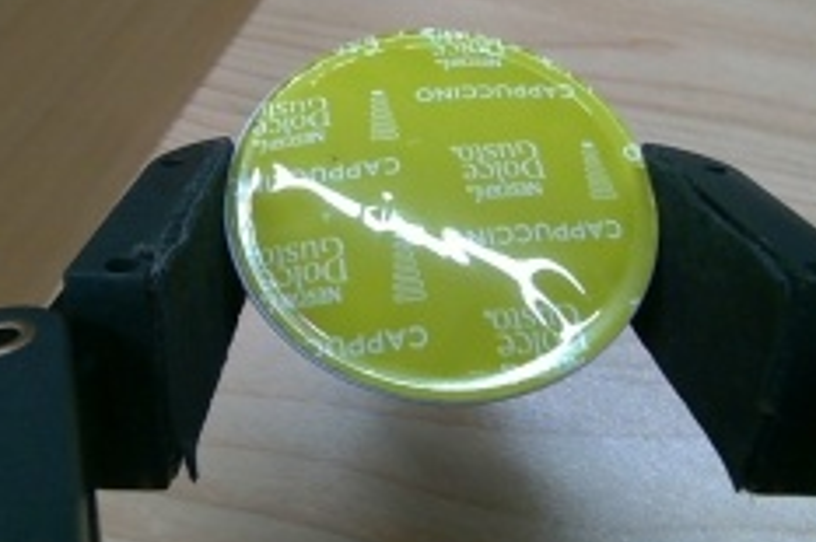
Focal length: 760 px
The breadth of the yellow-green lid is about 4.7 centimeters.
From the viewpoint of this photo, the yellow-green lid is 8.1 centimeters away.
